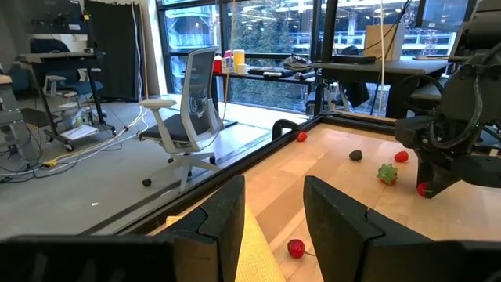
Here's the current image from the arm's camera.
<question>Give the along-axis distance from the fingertip plane to the tan board at (459, 215). No need to be exact.</question>
<answer>23 centimetres</answer>
<question>Give the along-axis distance from the fingertip plane to the red fruit at (294, 245). No need to be exact.</question>
<answer>16 centimetres</answer>
<question>wrist cam: the tan board at (459, 215) above or below the jaws' center line, how far
No need to be exact.</question>
<answer>down 18 centimetres</answer>
